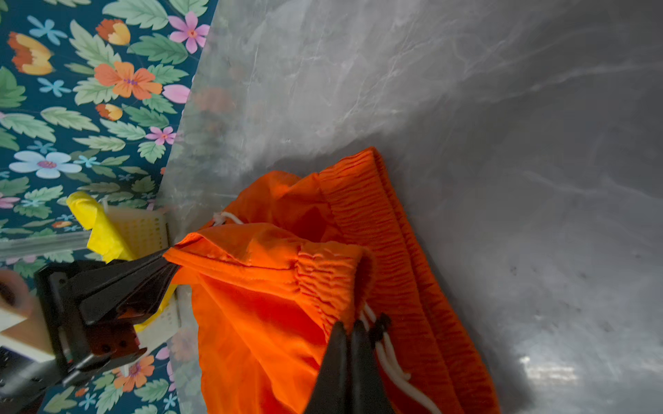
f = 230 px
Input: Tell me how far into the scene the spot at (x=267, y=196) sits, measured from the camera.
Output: 22 cm.
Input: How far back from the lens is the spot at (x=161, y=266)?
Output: 22 cm.
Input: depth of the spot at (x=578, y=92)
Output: 10 cm.
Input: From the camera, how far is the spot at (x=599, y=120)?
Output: 10 cm.
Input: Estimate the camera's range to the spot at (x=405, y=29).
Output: 15 cm.
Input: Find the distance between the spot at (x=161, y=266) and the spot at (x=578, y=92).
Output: 32 cm.
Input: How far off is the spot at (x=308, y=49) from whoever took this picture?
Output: 21 cm.
